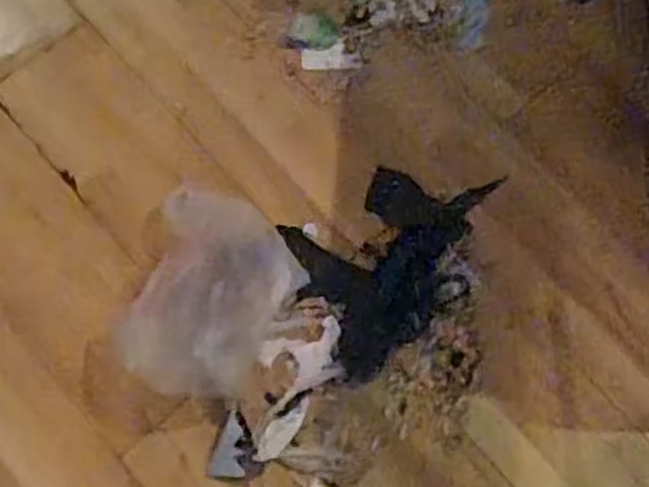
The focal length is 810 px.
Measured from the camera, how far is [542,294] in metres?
1.26

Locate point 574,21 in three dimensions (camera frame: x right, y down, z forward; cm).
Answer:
(44.9, -40.0, 144.3)

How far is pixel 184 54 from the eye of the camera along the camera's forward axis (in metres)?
1.39

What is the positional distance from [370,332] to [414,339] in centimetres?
6.8

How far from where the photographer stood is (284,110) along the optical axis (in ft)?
4.50

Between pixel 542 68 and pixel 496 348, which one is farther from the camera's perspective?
pixel 542 68

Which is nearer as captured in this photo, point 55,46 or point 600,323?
point 600,323

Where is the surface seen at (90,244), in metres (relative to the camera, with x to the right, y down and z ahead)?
(-0.375, 0.001, 1.307)

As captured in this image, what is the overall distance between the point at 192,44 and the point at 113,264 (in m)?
0.40

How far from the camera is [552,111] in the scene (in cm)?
138.5

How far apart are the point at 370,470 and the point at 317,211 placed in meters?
0.41

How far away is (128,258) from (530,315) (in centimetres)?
64.4

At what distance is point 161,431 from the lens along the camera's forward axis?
121.3cm

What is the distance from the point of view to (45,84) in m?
1.37

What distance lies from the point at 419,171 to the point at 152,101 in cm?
46.3

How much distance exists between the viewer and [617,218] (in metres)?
1.32

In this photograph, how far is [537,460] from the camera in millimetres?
1231

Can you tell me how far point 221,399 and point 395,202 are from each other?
0.42 m

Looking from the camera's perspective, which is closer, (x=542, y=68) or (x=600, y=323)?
(x=600, y=323)

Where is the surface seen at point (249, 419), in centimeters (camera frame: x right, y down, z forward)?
(-11.1, 25.9, 119.0)

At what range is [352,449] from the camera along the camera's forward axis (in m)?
1.21
